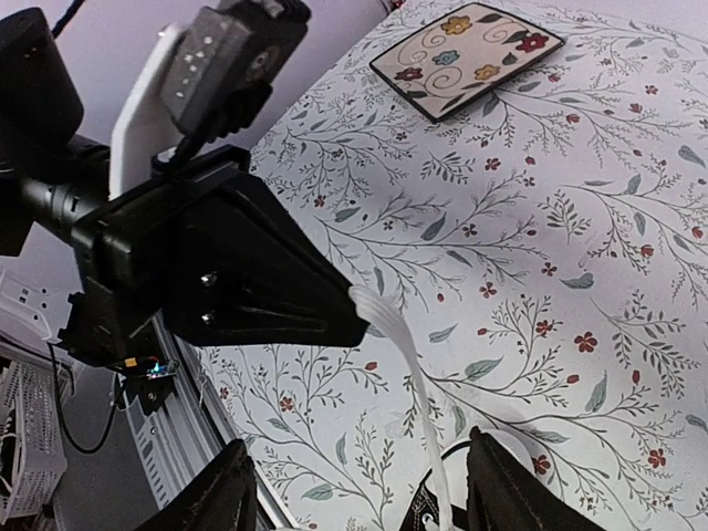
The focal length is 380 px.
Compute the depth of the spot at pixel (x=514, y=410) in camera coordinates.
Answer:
0.247 metres
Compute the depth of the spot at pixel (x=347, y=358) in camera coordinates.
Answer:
0.337 metres
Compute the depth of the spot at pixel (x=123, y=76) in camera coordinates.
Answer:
0.468 metres
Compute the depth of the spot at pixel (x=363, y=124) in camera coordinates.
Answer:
0.486 metres
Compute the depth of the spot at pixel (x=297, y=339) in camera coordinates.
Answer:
0.150 metres
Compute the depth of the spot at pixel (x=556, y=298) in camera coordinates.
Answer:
0.269 metres
